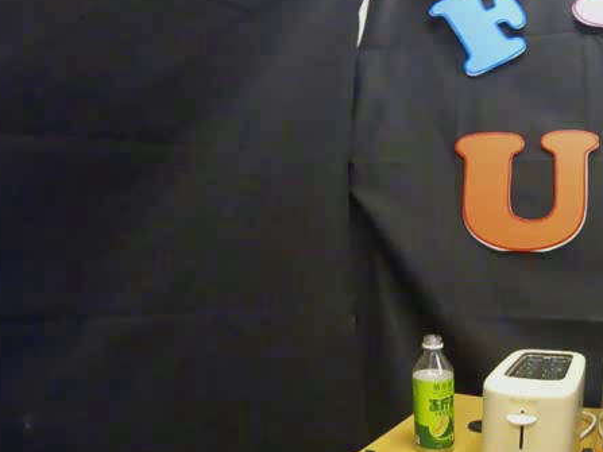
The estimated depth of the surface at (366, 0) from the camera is 111 cm.
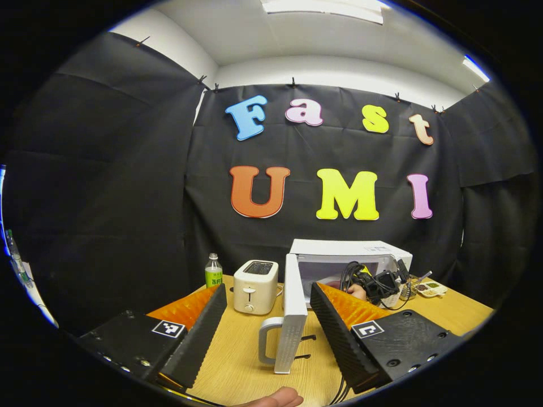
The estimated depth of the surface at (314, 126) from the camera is 92 cm.
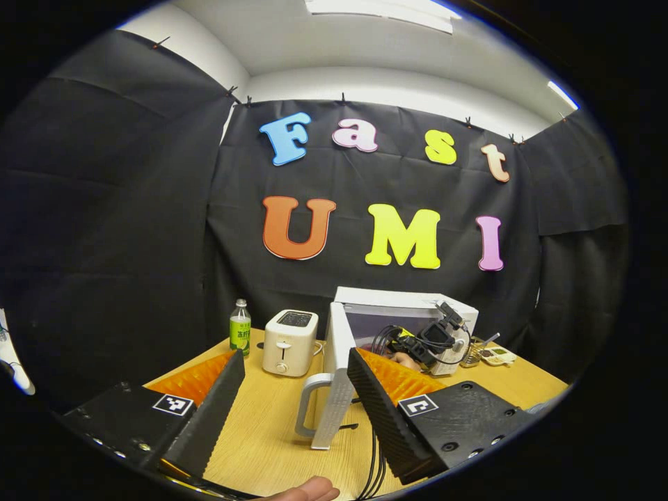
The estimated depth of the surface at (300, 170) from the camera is 94 cm.
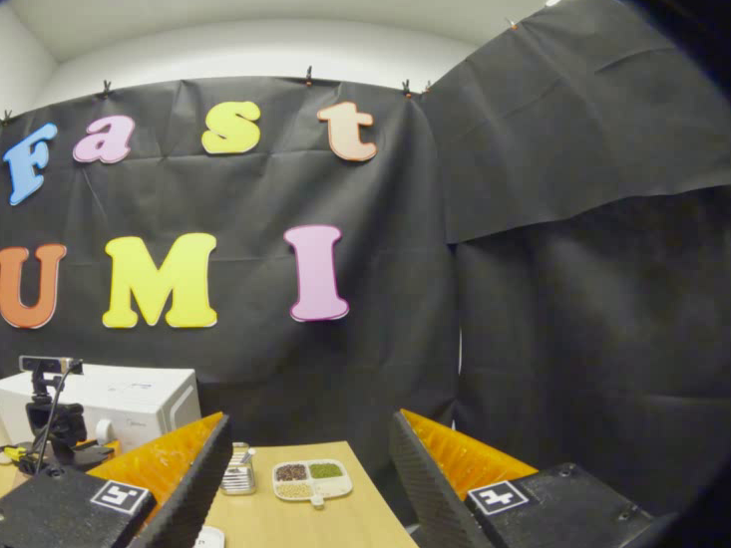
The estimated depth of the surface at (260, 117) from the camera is 92 cm.
